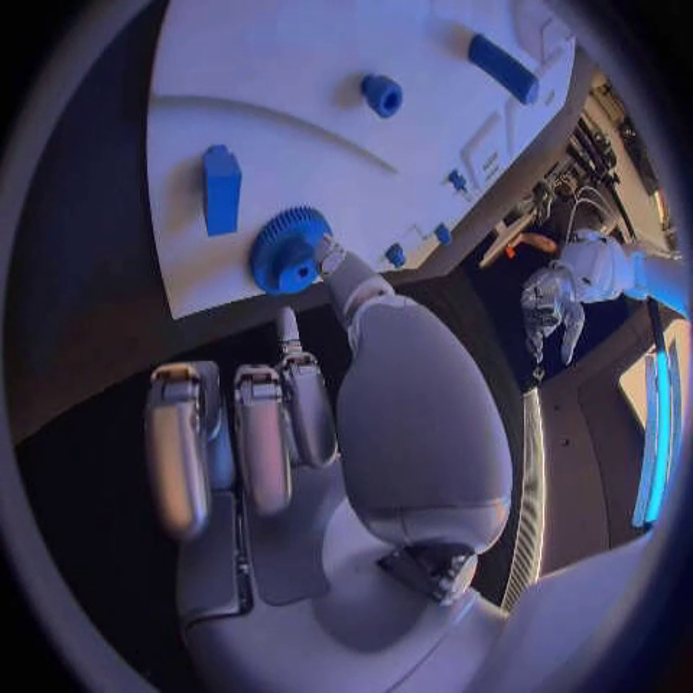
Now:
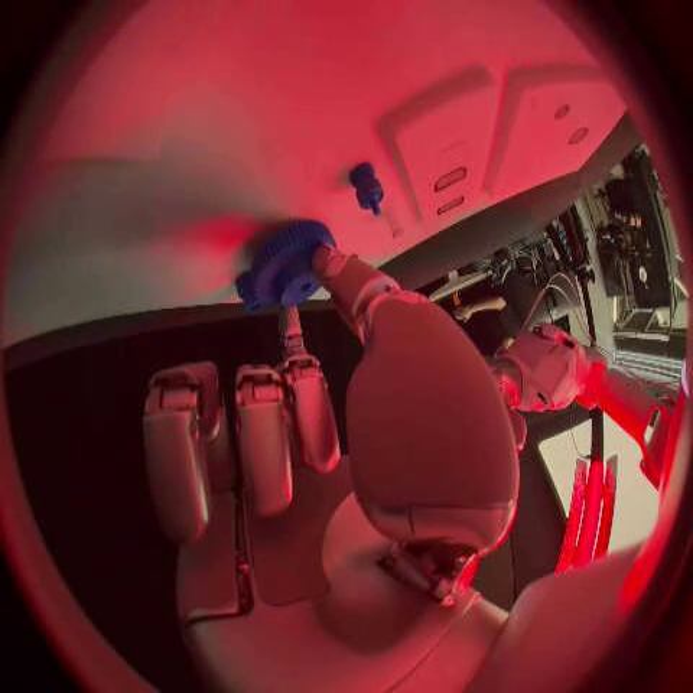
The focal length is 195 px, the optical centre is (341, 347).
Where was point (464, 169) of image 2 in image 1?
[495, 153]
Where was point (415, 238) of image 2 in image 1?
[473, 202]
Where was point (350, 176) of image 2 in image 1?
[447, 178]
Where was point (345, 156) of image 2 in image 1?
[447, 169]
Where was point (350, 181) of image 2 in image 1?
[447, 180]
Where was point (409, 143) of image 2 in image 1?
[472, 156]
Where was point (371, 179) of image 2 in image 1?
[458, 177]
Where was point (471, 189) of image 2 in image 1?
[501, 158]
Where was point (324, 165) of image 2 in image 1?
[440, 176]
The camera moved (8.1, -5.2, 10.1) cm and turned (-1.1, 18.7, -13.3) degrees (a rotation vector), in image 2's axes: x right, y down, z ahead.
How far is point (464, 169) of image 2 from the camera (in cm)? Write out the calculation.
In image 1: (495, 153)
Lens distortion: too large to triangulate
Depth by eye ≈ 8.9 cm
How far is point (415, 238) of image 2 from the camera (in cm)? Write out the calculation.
In image 1: (473, 202)
Lens distortion: too large to triangulate
Depth by eye ≈ 20.0 cm
